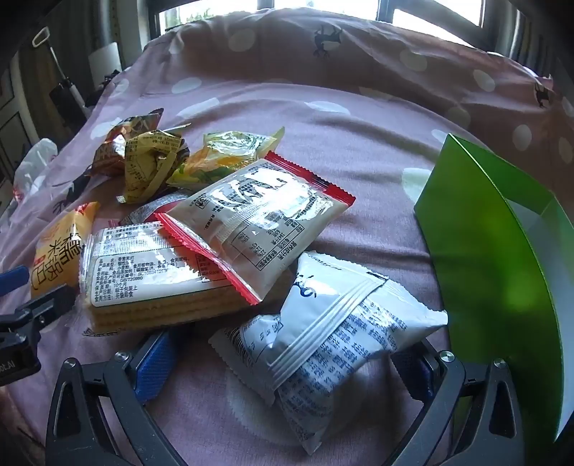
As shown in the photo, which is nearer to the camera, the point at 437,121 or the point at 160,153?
the point at 160,153

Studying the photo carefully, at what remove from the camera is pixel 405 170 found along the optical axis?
0.187 m

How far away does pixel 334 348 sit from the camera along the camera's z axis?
0.065m

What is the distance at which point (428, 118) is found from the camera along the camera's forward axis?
0.961 feet

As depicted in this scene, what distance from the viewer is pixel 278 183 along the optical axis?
0.122m

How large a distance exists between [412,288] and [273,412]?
102mm

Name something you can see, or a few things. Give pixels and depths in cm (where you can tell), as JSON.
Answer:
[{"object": "white printed snack pouch", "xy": [333, 337], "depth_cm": 6.7}, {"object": "green open box", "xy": [477, 251]}]

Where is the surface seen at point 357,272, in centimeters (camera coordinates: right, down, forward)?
(2.9, 1.1, 8.7)

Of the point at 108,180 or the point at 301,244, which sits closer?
the point at 301,244

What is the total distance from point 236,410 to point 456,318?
12.3 centimetres

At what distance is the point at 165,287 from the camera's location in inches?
3.23

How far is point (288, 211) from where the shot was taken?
0.365 ft

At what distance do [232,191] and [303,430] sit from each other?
0.119 meters

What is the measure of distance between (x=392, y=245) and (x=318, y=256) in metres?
0.065

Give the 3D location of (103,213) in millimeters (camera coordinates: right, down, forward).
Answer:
(-166, -29, 151)

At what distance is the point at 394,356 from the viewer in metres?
0.085

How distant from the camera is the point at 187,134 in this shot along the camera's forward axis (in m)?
0.221

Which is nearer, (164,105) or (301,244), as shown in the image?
(301,244)
